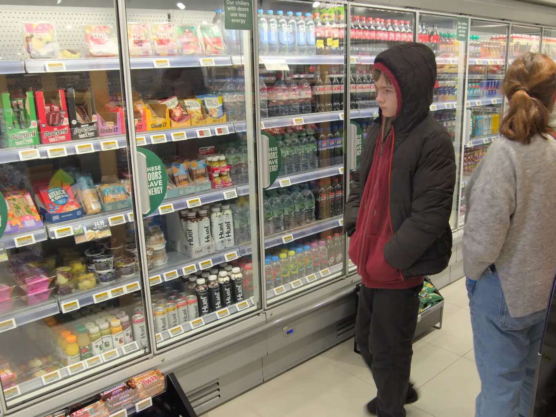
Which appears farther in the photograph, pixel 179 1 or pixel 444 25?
pixel 444 25

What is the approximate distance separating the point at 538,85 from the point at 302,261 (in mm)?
2034

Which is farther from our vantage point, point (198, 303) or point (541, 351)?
point (198, 303)

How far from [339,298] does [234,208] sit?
3.35ft

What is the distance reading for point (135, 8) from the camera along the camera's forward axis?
108 inches

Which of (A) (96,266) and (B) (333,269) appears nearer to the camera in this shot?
(A) (96,266)

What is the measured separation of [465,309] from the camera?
3.98m

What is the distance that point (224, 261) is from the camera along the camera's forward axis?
2964 mm

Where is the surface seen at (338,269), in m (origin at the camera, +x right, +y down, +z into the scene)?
(0.46, 0.46, 3.52)

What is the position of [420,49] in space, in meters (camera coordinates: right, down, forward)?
(0.64, -0.71, 2.09)

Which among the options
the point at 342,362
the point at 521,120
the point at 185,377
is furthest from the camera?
the point at 342,362

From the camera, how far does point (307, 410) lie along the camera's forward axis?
9.16 feet

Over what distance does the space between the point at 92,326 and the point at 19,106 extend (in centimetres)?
119

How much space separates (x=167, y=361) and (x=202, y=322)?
0.32 metres

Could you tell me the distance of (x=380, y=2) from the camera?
130 inches

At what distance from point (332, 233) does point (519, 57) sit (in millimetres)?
2151

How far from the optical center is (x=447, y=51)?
4.33m

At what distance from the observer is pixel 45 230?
2.21 m

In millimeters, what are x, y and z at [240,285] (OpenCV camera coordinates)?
(-249, 509, 3037)

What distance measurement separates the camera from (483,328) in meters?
1.96

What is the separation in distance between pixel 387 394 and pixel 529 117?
149cm

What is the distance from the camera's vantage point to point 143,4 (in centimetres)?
275

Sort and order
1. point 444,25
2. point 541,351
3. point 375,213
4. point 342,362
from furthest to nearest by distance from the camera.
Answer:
point 444,25, point 342,362, point 375,213, point 541,351
